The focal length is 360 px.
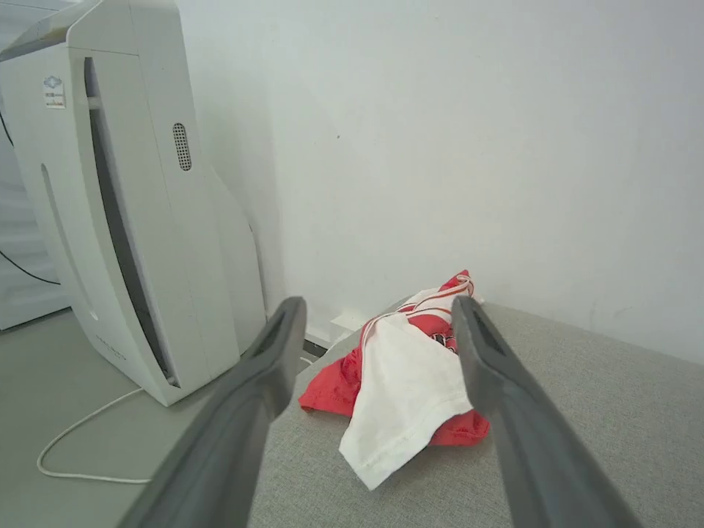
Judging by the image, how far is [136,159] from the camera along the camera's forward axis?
679 mm

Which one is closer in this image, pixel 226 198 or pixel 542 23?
pixel 542 23

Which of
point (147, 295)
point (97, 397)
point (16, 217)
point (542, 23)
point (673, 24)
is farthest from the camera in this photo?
point (16, 217)

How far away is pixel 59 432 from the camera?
0.866 m

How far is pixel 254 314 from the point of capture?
1.045 m

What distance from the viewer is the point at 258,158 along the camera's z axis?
2.971 ft

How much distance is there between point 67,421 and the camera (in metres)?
0.901

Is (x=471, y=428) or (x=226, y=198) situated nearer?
(x=471, y=428)

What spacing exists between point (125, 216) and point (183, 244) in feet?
0.412

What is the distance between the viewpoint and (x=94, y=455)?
2.629ft

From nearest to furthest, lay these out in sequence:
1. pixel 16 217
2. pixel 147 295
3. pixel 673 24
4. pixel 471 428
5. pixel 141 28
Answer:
pixel 471 428, pixel 673 24, pixel 141 28, pixel 147 295, pixel 16 217

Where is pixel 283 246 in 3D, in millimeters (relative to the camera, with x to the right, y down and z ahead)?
(-179, -44, 971)

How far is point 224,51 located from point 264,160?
26.1 centimetres

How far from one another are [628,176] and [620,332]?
24.4 cm

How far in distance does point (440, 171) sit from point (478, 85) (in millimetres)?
150

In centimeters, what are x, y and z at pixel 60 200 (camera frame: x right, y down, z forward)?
(-58.9, -12.9, 76.9)

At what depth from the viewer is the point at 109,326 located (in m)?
0.887

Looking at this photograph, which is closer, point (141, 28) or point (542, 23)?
point (542, 23)

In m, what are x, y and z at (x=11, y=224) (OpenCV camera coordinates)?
(-1.129, -0.131, 1.260)

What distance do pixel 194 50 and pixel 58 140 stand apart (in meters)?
0.416

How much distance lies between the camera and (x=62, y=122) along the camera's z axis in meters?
0.635

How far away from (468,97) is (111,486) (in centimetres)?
96.0

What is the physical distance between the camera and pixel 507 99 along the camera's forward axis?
507 millimetres
